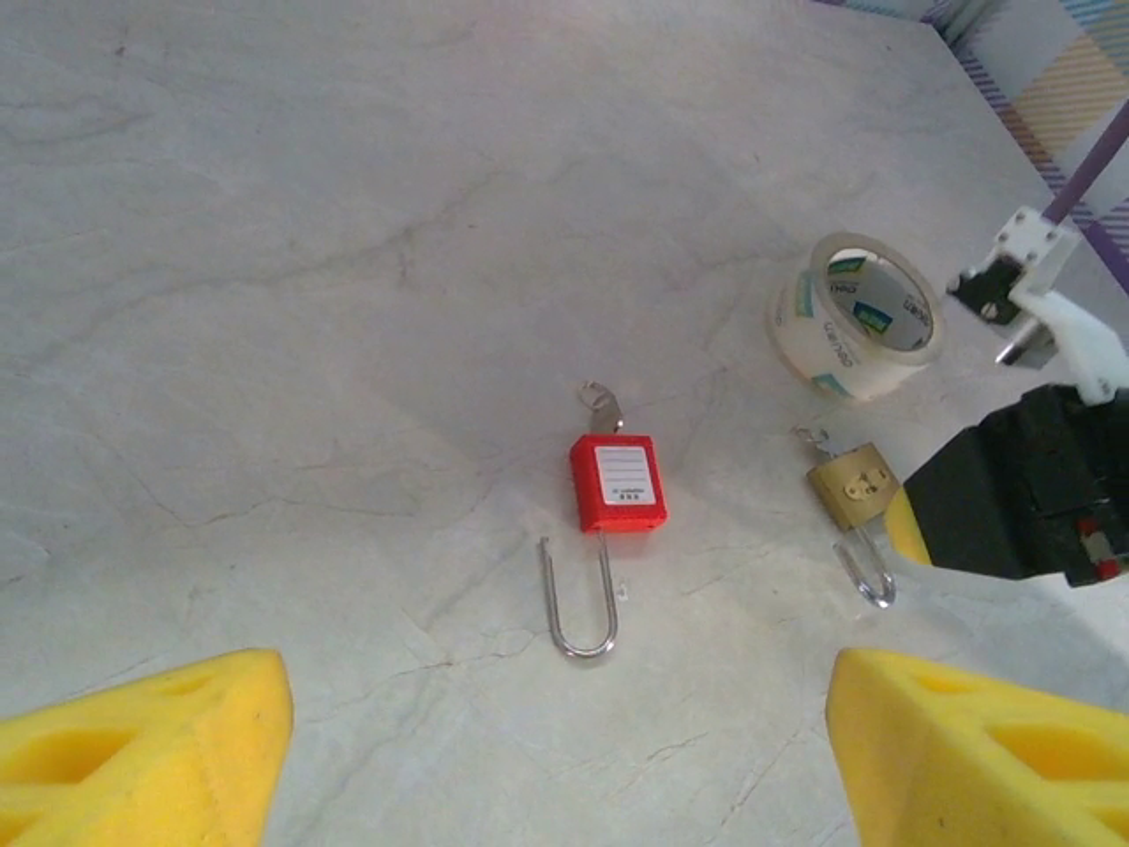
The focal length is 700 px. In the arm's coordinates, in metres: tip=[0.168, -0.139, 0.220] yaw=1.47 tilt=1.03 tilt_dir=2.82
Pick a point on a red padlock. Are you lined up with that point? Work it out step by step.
Red padlock: pixel (618, 484)
Spot straight below the gripper: (373, 786)
Offset right in the picture ≈ 0.095 m
Offset up in the picture ≈ 0.129 m
Picture right, in the arm's axes = (cos(yaw), sin(yaw)) = (cos(1.47), sin(1.47)) = (0.101, 0.995)
Picture up, in the arm's axes = (-sin(yaw), cos(yaw)) = (-0.995, 0.101)
Move = offset right · picture right + offset up · picture up = 0.095 · (0.101, 0.995) + 0.129 · (-0.995, 0.101) = (-0.119, 0.108) m
New position = tip + move = (0.168, -0.139) + (-0.119, 0.108) = (0.049, -0.031) m
Length of the move = √((-0.119)² + 0.108²) = 0.161 m
Lined up (within 0.02 m)? 0.161 ≥ 0.02, so no
